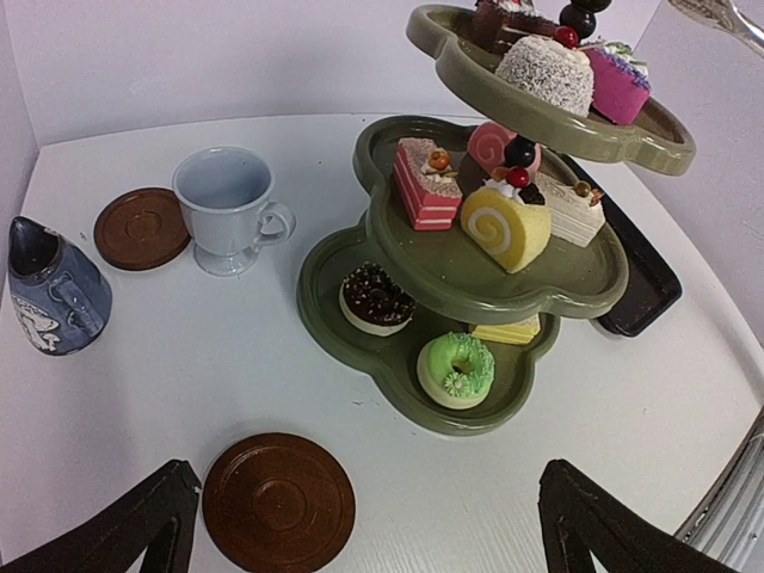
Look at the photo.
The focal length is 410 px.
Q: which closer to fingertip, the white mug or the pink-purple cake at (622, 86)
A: The pink-purple cake.
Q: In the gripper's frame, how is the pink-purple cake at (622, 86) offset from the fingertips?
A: Right: 14.1 centimeters, up: 10.9 centimeters and forward: 14.7 centimeters.
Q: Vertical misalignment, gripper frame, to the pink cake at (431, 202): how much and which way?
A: Up: 2.4 centimeters.
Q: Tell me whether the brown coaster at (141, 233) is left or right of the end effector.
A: Left.
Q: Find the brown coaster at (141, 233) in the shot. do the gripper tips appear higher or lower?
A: Lower.
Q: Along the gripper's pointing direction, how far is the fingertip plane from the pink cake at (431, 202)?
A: 19.0 centimeters.
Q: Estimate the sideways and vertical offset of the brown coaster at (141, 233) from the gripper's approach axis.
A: Left: 23.3 centimeters and down: 2.6 centimeters.
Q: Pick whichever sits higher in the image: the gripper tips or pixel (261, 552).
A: The gripper tips.
